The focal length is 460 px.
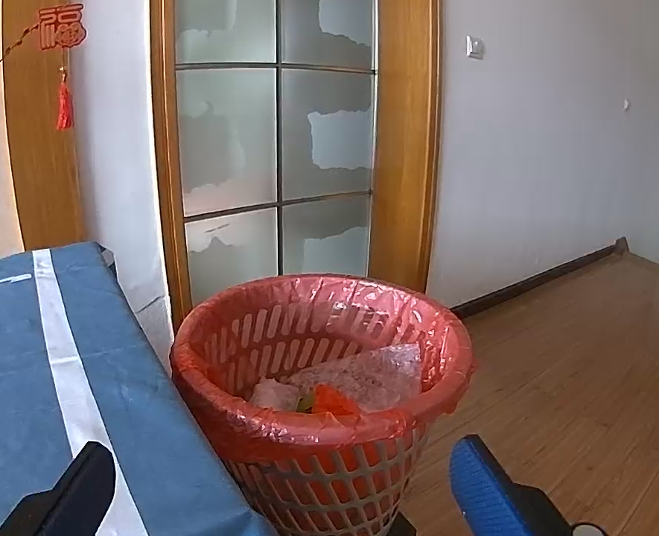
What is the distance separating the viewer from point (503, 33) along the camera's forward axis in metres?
1.715

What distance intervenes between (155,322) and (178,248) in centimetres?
22.1

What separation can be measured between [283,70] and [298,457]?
1463 millimetres

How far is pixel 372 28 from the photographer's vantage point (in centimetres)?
166.6

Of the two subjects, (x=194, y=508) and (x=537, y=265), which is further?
(x=537, y=265)

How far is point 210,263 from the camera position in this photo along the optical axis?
157.8 cm

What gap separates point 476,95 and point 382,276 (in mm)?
860

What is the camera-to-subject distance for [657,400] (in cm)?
150.1

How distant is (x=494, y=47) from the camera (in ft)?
5.583

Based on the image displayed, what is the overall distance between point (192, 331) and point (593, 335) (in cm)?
215.4

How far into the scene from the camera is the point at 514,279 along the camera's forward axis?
2308 mm

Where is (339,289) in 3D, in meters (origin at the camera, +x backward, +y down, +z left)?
(-0.550, 0.026, -0.013)

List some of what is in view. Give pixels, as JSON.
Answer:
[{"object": "frosted glass door", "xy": [278, 103]}, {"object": "red bag", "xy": [322, 401]}]

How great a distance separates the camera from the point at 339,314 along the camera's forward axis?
1.830ft

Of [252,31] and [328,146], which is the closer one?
[252,31]

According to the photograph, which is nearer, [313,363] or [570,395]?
[313,363]

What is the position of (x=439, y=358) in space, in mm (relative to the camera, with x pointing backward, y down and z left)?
(-449, 89, -112)

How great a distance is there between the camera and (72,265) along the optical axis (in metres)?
0.558
